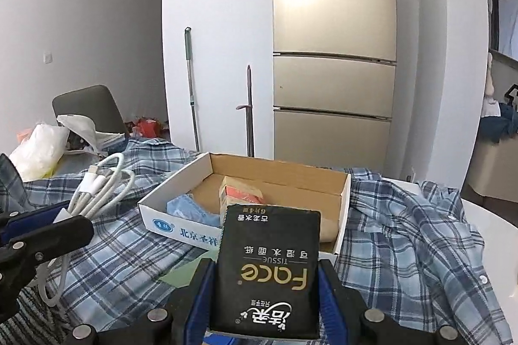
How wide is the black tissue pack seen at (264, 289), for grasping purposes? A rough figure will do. 4 centimetres
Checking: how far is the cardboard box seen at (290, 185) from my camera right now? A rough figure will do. 42 centimetres
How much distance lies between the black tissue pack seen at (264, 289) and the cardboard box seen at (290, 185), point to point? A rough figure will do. 32 centimetres
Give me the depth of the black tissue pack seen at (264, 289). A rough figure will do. 11 centimetres
